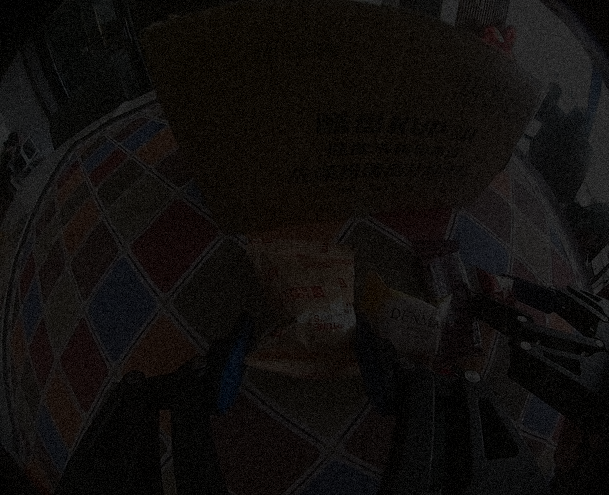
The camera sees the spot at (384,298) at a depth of 126 millimeters.
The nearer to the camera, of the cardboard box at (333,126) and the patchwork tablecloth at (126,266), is the cardboard box.
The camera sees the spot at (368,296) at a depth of 134 millimeters.
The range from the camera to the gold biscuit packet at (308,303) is 109 millimeters.
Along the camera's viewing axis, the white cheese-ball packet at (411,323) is 115 millimeters out.
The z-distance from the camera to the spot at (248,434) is 112 millimeters.
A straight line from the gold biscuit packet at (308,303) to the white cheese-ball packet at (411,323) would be 59 millimeters long.
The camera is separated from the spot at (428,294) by 146 millimeters.
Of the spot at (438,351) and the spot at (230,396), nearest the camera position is the spot at (230,396).
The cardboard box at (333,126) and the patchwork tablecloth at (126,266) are 195 millimeters apart.
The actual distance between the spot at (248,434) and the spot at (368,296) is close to 115 millimeters.
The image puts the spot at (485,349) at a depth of 127 millimeters.
